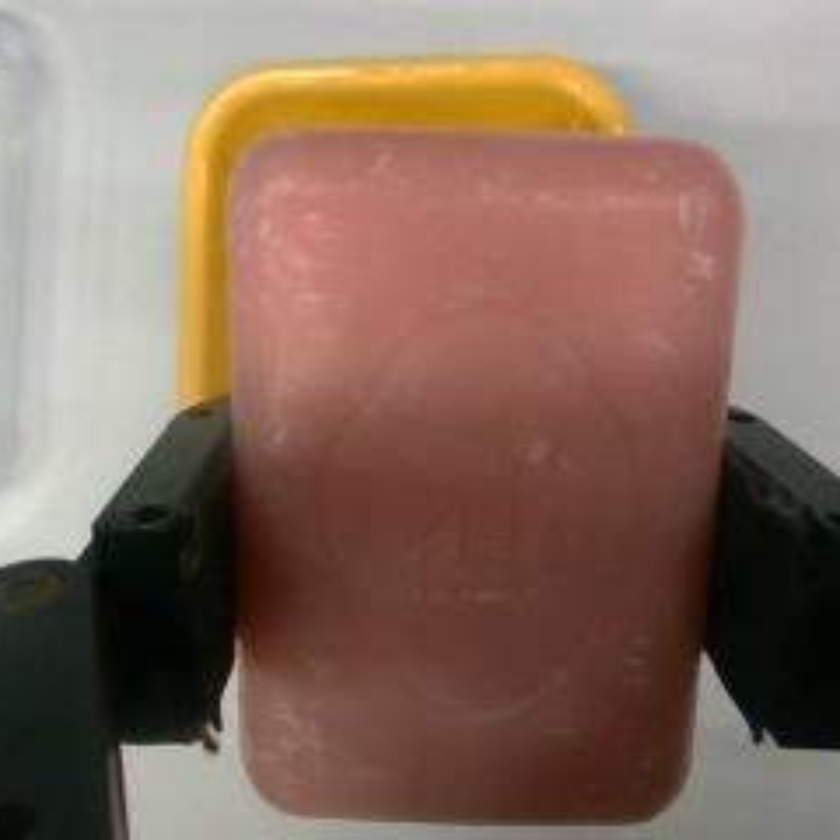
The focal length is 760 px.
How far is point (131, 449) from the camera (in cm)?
20.2
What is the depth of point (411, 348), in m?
0.066
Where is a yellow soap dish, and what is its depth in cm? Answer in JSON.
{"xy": [495, 92], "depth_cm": 15.4}
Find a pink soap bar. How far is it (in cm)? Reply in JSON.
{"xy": [484, 274], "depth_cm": 6.4}
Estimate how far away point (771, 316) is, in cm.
17.9
